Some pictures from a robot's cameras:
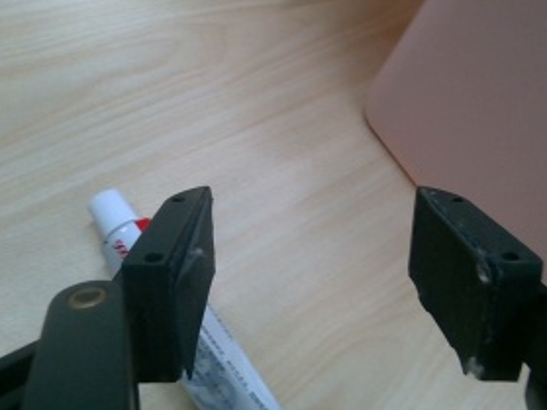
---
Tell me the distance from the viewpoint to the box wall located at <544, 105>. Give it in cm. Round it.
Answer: 15 cm.
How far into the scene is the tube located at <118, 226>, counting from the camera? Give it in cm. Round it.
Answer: 15 cm.
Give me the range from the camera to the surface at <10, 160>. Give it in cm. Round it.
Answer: 17 cm.
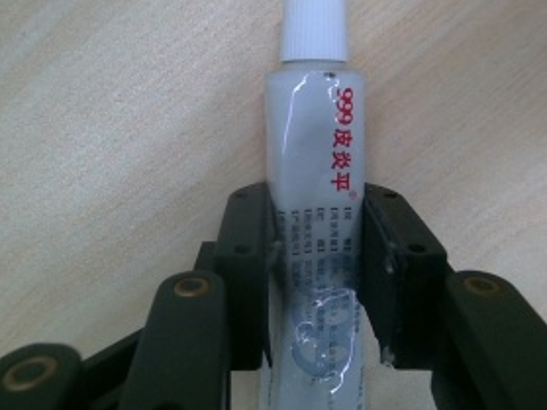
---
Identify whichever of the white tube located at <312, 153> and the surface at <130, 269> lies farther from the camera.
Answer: The surface at <130, 269>.
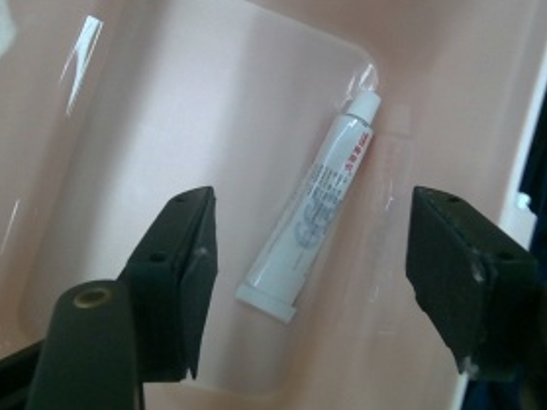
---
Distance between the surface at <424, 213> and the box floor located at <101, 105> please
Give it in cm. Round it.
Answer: 18 cm.
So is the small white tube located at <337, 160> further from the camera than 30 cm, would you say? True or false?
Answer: False.
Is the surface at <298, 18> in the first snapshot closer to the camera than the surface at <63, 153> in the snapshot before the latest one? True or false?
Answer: False.
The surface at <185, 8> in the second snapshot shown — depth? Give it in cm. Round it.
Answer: 10 cm.
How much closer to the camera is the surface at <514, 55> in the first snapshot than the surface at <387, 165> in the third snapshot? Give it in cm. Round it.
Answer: 7 cm.
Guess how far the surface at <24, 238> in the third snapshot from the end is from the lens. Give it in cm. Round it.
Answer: 16 cm.
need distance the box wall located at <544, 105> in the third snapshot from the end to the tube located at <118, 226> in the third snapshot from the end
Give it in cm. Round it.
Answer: 16 cm.
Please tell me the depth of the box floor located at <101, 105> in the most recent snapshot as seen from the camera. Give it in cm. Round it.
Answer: 22 cm.
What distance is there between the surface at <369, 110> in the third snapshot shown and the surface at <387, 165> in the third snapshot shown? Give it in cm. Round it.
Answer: 3 cm.
